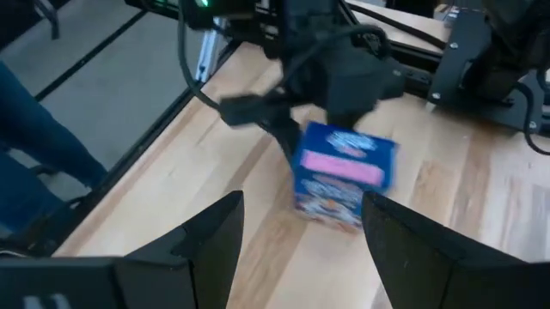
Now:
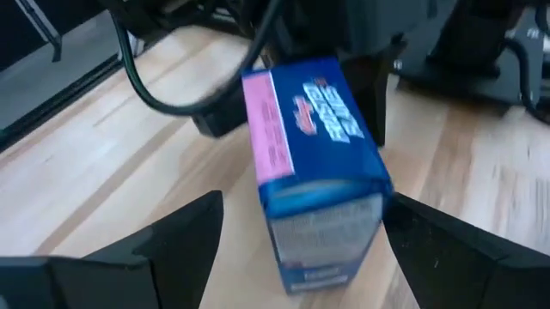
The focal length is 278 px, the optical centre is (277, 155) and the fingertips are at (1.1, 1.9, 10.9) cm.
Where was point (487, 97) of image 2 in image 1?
[501, 123]
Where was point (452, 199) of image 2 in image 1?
[477, 200]
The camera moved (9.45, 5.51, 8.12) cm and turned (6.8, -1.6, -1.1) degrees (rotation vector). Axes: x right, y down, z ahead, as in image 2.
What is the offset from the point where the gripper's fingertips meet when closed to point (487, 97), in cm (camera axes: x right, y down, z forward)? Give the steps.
In image 1: (501, 123)
Lens distortion: small
Corrected for the turn = (501, 123) rotated by (-6.8, 1.6, 1.1) degrees = (513, 160)
Parallax in y = 160 - 97 = 63 px
Pixels from centre = 160 - 155 = 5 px
Depth = (focal length * move down - pixels from centre * move ahead) / parallax = (278 * 5.51 - 5 * 8.12) / 63 = (1531.78 - 40.6) / 63 = 1491.18 / 63 = 23.7 cm
Right of the camera: about 18.1 cm
Down from the camera: about -5.0 cm
From the fingertips = (right, down, depth) - fingertips = (18.1, -5.0, 23.7) - (1.1, 1.9, 10.9) = (17.0, -6.9, 12.8) cm
If I closed now, would that point be between the fingertips? no
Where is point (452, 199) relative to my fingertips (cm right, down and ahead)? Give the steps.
In image 1: (477, 200)
Lens distortion: small
Corrected for the turn = (477, 200) rotated by (-6.8, 1.6, 1.1) degrees = (494, 240)
Parallax in x = 494 - 452 = 42 px
Pixels from centre = 494 - 277 = 217 px
Depth = (focal length * move right - pixels from centre * move ahead) / parallax = (278 * 9.45 - 217 * 8.12) / 42 = (2627.1 - 1762.04) / 42 = 865.06 / 42 = 20.6 cm
Right of the camera: about 13.1 cm
Down from the camera: about 3.4 cm
From the fingertips = (right, down, depth) - fingertips = (13.1, 3.4, 20.6) - (1.1, 1.9, 10.9) = (12.0, 1.5, 9.7) cm
If I closed now, would that point be between the fingertips? no
